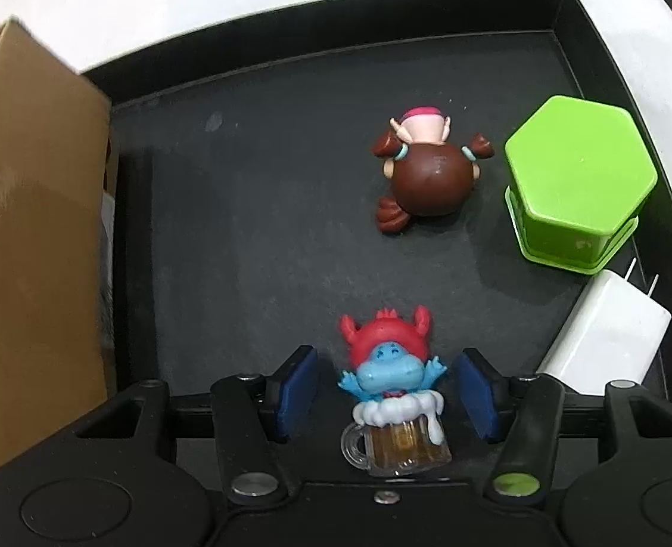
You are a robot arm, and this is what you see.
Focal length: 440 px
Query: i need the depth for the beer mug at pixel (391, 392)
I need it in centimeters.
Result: approximately 12.6 centimetres
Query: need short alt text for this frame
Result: Gripper over toy figures in a black tray
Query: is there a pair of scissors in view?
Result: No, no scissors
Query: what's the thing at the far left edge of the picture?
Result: It's a brown cardboard box.
